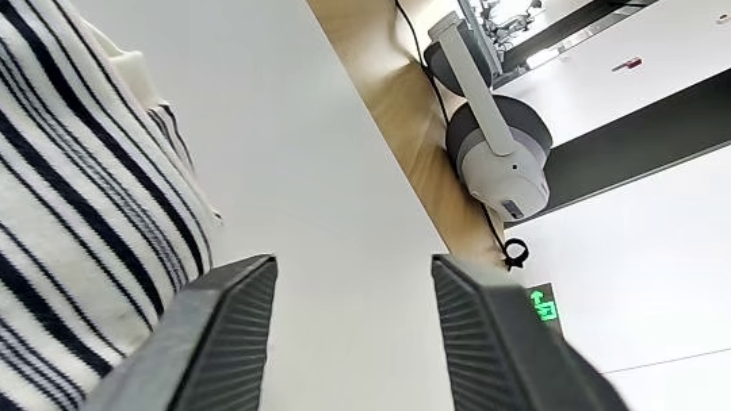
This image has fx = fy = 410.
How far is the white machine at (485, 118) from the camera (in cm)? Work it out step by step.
Actual span ≈ 9.3 cm
Edges: (447, 148), (513, 98)
Span in the image = √((513 - 447)² + (148 - 98)²) = 83 px
Distance from the camera = focal length · actual span / span in the image = 410 · 9.3 / 83 = 45.9 cm
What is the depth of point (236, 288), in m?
0.079
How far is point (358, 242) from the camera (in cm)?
24.3
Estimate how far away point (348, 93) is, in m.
0.310
